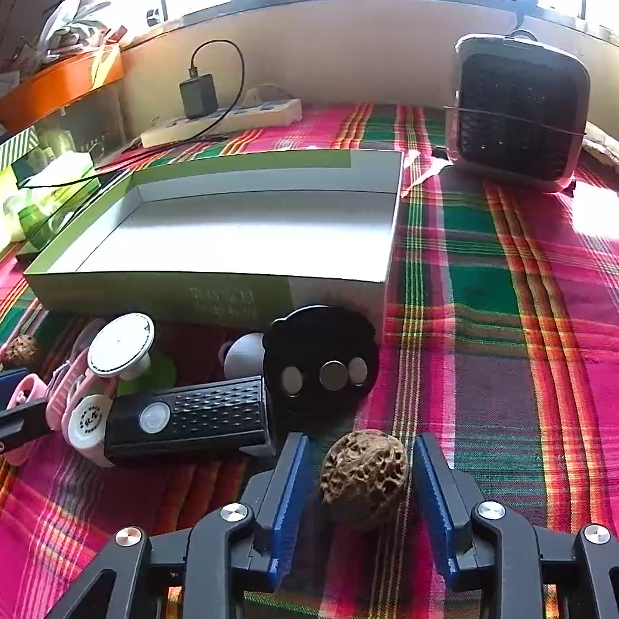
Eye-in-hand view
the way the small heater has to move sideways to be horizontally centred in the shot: left.
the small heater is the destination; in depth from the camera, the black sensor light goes farther
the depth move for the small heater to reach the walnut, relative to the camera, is closer
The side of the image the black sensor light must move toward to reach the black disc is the right.
